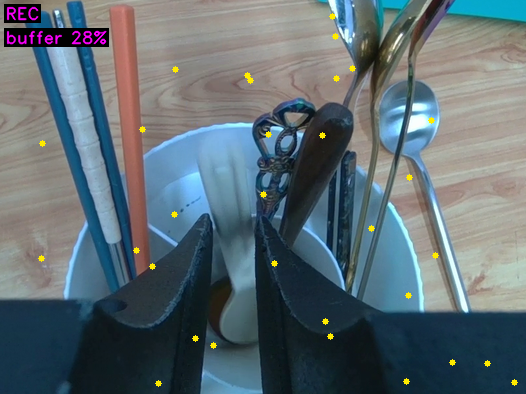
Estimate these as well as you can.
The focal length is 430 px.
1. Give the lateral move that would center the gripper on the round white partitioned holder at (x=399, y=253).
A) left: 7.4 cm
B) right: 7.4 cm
B
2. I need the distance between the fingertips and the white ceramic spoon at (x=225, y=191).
1.4 cm
